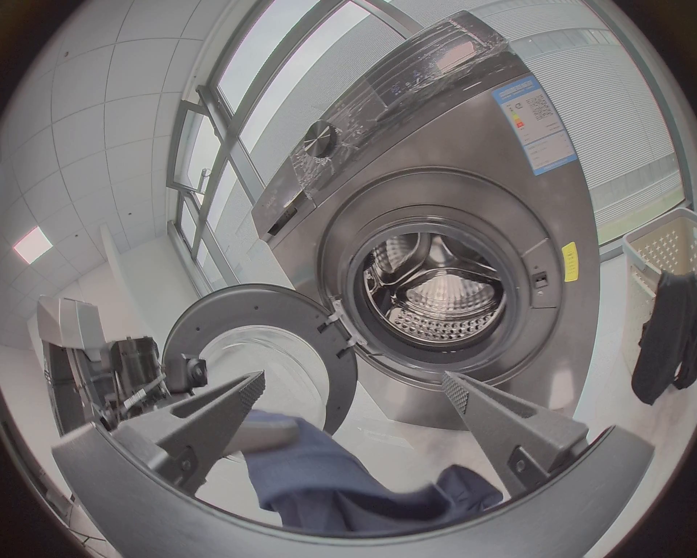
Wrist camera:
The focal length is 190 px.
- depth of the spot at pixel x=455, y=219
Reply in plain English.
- The spot at pixel x=455, y=219 lies at roughly 22.9 centimeters from the camera.
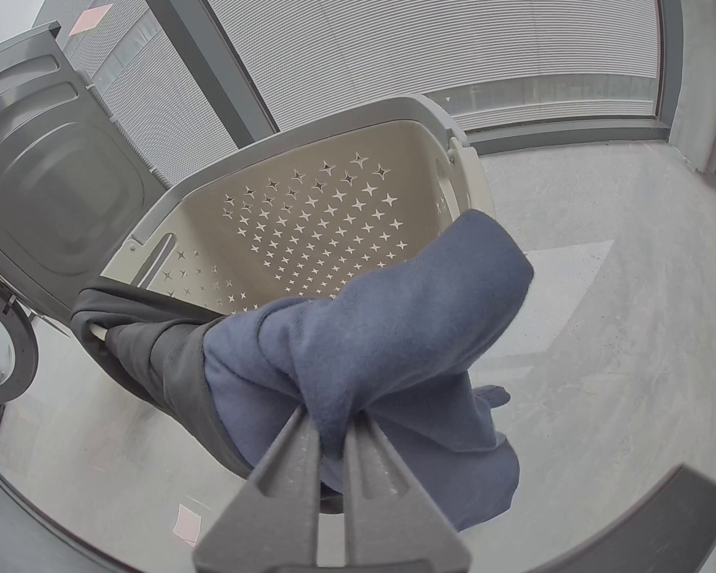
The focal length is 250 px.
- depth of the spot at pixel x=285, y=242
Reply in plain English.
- The spot at pixel x=285, y=242 lies at roughly 39.0 centimeters from the camera.
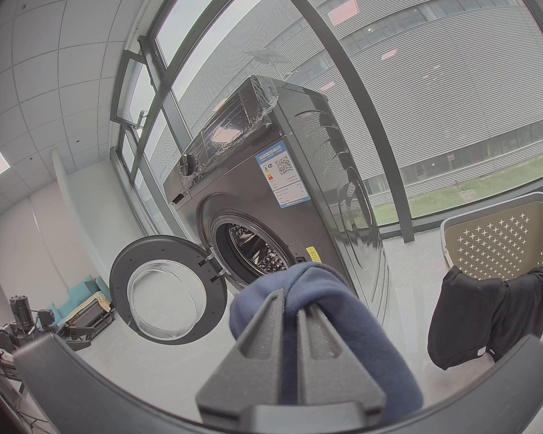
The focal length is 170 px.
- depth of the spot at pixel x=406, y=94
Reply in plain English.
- The spot at pixel x=406, y=94 lies at roughly 57.8 centimeters from the camera.
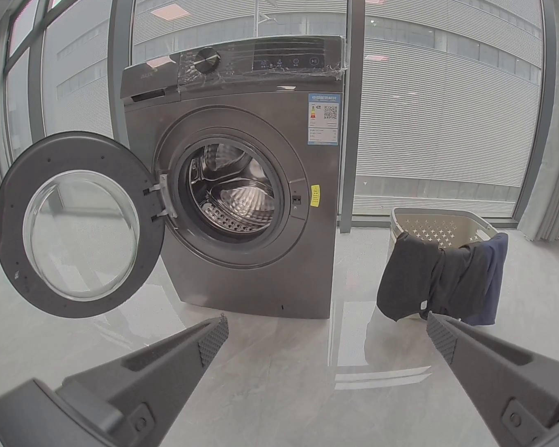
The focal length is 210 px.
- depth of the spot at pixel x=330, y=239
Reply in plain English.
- The spot at pixel x=330, y=239 lies at roughly 54.7 centimeters from the camera.
